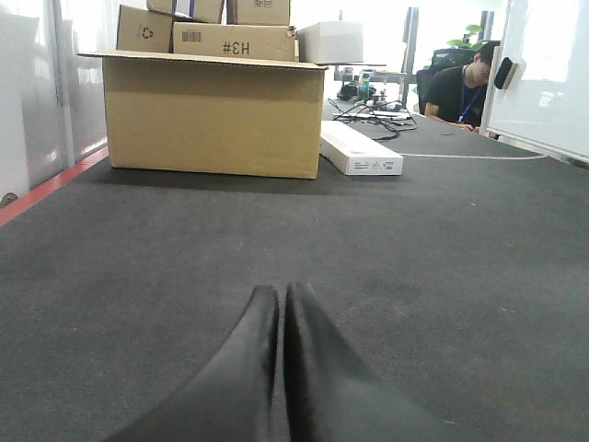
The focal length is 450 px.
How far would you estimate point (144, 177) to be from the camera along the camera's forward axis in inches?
37.13

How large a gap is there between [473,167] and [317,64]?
57.0 cm

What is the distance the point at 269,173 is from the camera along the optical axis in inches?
39.05

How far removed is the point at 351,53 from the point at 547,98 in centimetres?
94.3

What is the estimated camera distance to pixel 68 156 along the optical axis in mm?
1053

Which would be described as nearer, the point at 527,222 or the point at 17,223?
the point at 17,223

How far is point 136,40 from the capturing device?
0.955 m

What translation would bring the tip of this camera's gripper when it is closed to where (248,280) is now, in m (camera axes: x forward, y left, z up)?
(0.421, 0.041, -0.066)

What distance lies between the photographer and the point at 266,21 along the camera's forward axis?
975 millimetres

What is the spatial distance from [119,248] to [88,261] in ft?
0.159

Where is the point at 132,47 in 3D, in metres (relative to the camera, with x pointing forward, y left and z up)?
(0.956, 0.314, 0.317)

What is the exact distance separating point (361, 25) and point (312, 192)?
0.324 m

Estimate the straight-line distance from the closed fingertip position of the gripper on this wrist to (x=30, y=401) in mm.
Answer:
317

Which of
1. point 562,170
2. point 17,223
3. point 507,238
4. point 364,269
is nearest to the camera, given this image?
point 364,269

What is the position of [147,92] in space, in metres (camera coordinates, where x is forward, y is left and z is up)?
(0.926, 0.273, 0.217)

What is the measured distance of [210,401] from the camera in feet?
0.220

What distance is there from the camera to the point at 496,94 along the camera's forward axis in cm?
177.6

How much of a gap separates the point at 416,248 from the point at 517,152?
38.36 inches

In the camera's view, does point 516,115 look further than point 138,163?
Yes

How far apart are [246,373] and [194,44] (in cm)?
96.7

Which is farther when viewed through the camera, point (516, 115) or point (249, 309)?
point (516, 115)

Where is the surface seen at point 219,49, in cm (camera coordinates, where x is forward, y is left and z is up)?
(95.2, 13.2, 31.3)

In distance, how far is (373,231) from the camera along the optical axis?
0.718 meters

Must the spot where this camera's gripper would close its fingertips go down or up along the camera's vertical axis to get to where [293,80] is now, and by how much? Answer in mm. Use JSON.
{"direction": "up", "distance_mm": 269}

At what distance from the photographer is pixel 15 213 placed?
28.45 inches

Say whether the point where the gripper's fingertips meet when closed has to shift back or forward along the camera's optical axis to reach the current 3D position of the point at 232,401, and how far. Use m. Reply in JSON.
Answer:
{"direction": "back", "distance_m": 0.053}

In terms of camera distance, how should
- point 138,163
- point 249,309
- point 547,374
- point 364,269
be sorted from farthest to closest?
point 138,163
point 364,269
point 547,374
point 249,309
